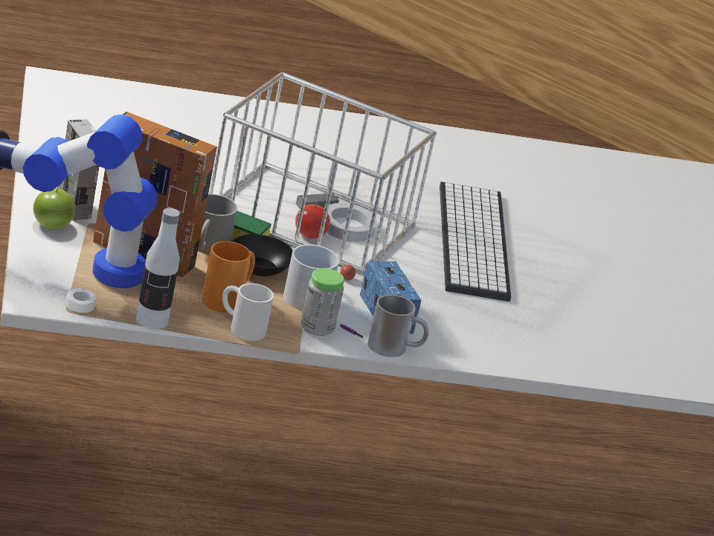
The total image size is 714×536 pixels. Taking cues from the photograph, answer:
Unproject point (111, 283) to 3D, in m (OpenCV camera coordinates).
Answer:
(-0.459, 0.029, 4.896)

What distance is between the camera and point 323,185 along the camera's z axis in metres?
5.384

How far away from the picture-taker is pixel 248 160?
17.443 ft

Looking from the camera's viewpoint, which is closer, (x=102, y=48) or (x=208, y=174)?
(x=208, y=174)

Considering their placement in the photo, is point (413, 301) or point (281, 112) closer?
point (413, 301)

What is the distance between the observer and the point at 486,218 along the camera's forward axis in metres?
5.388

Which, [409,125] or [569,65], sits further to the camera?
[569,65]

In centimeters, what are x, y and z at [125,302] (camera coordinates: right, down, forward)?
(-43.0, 6.4, 486.4)

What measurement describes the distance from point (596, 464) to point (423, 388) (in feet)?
1.529

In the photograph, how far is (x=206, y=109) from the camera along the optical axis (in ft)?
18.402

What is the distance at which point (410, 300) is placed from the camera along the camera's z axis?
4.921 metres

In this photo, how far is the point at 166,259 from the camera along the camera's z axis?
473.4 cm

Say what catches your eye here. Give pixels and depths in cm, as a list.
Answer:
- ball [348,272]: 507.4 cm
- keyboard [474,242]: 529.0 cm

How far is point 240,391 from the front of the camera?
244.67 inches

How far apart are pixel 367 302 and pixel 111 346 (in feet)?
4.592

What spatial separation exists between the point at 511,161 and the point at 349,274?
2.411 ft

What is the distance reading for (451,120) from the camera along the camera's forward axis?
302.53 inches

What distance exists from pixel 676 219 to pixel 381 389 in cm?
105.5
